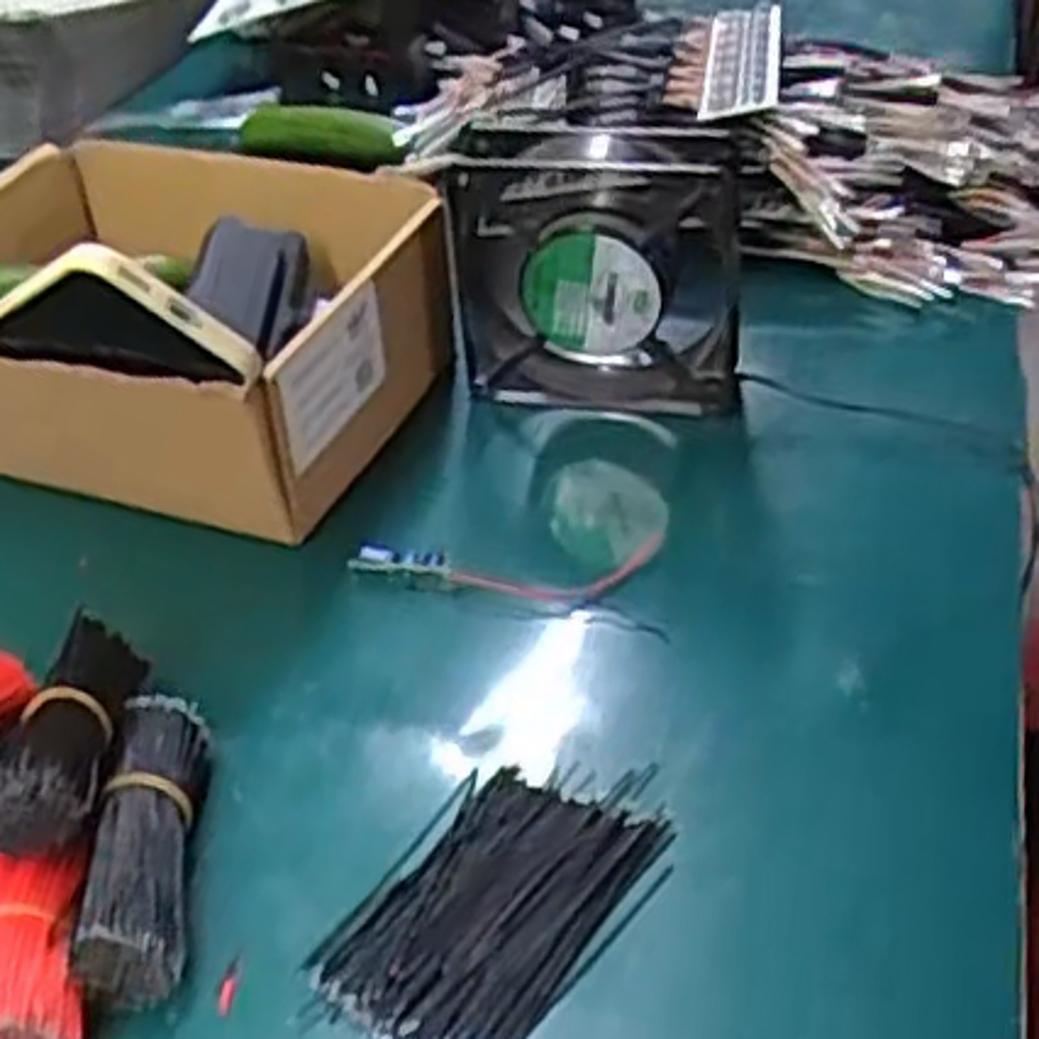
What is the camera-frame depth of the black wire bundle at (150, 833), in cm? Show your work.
Opposite edges: (164, 693), (124, 1013)
Physical size parallel to the image plane: about 10.1 cm
Size in pixels = sqrt((164 - 124)^2 + (1013 - 693)^2) = 322 px
Focal length: about 1460 px
Depth = focal length * physical size / size in pixels = 1460 * 10.1 / 322 = 45.8 cm
